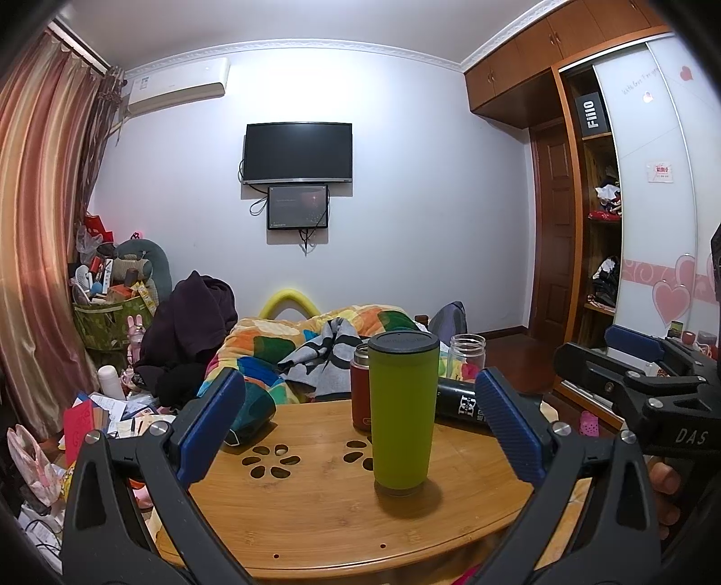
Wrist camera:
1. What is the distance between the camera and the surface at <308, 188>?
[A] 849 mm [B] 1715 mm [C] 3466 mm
B
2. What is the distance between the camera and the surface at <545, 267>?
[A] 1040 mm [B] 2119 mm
B
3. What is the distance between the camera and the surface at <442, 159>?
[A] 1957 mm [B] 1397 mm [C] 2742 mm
A
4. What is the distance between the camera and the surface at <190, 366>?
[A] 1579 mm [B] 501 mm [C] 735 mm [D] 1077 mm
C
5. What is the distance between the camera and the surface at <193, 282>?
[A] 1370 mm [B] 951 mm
B
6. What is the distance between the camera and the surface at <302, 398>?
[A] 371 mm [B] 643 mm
B
